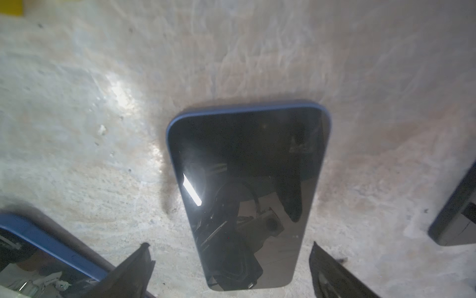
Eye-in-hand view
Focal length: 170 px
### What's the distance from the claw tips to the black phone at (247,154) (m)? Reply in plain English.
0.052 metres.

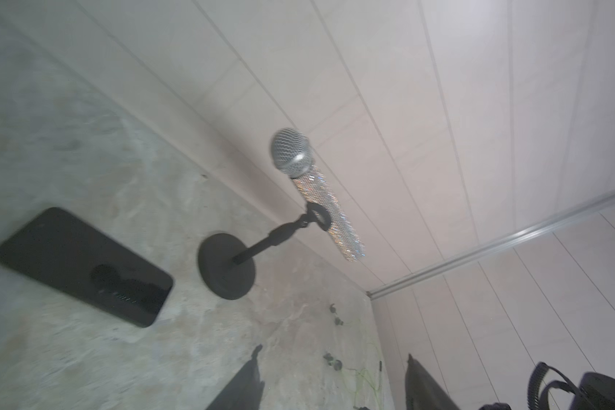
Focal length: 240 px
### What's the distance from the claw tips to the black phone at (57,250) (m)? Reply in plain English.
0.320 metres.

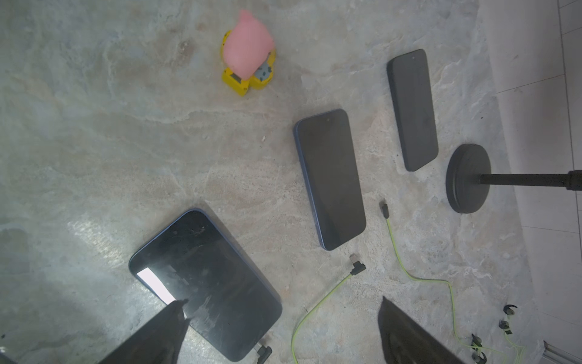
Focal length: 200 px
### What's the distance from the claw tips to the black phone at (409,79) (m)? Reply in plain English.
0.312 metres.

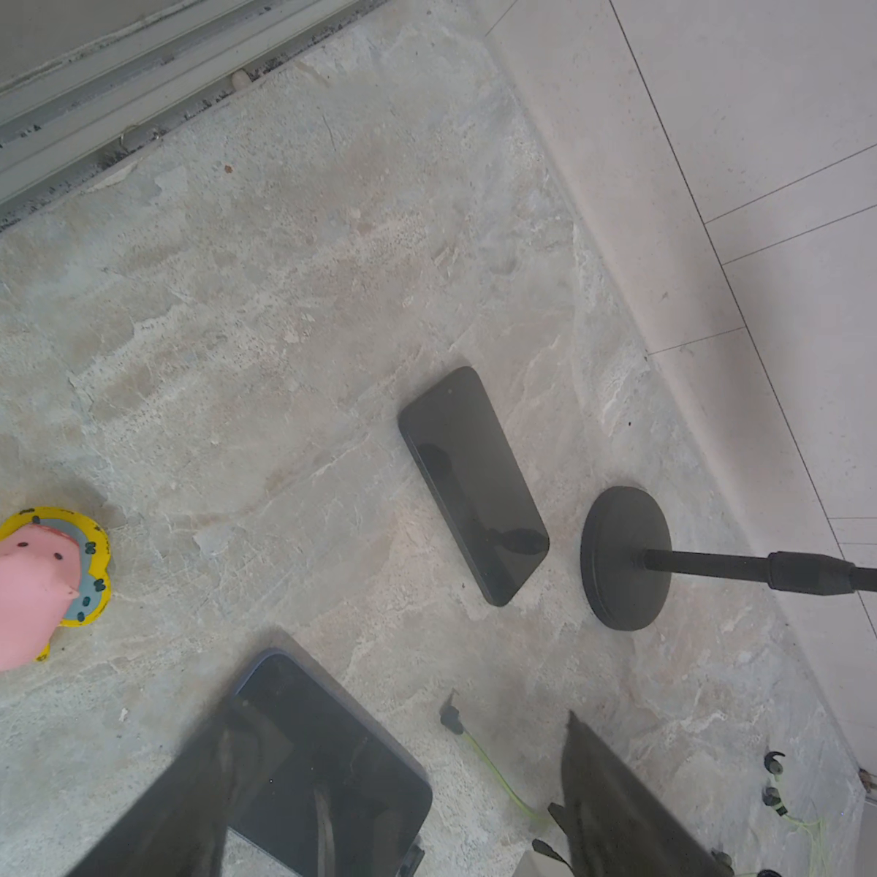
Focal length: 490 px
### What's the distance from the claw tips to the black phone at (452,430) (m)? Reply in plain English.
0.230 metres.

